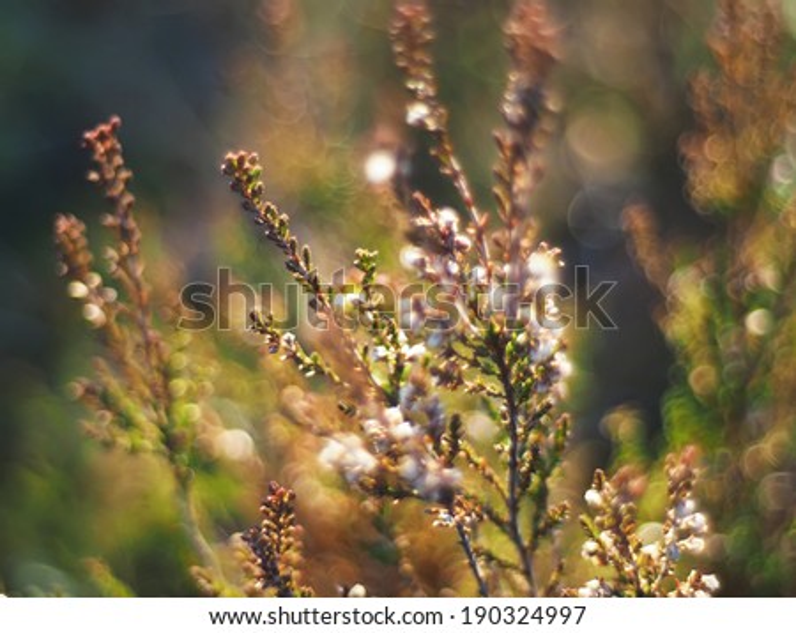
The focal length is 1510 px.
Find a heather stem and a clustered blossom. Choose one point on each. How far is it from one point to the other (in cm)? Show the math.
Heather stem: at (515, 474), depth ≈ 20.9 cm
Clustered blossom: at (634, 547), depth ≈ 20.9 cm
Gap across the image ≈ 1.9 cm
Depth gap = 20.9 − 20.9 = 0.0 cm
Distance = √(gap across the image² + depth gap²) = √(1.9² + 0.0²) = 1.9 cm
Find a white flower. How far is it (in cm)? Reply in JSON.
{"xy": [347, 457], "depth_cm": 20.7}
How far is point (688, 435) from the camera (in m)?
0.28
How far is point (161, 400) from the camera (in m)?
0.24
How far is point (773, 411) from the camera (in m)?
0.29
